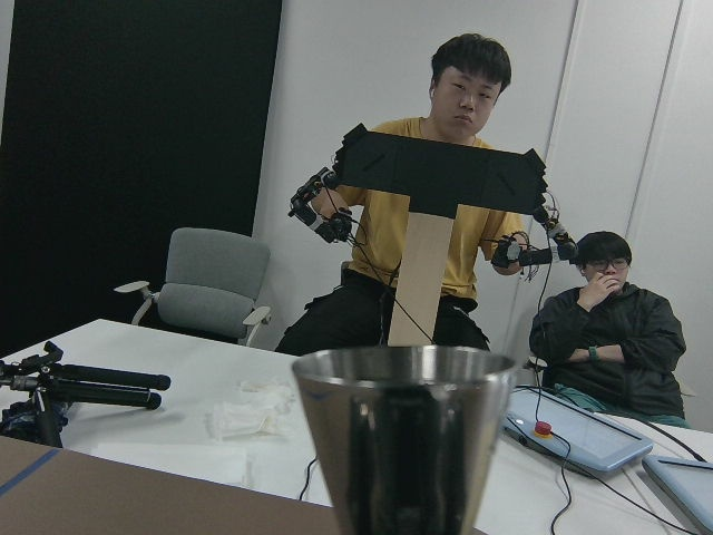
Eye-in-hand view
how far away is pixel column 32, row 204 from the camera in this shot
Maybe 89.0 in.
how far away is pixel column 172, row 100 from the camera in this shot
Maybe 86.3 in.
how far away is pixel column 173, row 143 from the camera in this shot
Maybe 87.2 in.
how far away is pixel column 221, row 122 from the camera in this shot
Maybe 86.8 in.
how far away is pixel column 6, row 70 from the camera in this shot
Maybe 89.8 in.
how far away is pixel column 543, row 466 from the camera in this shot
Maybe 35.9 in.
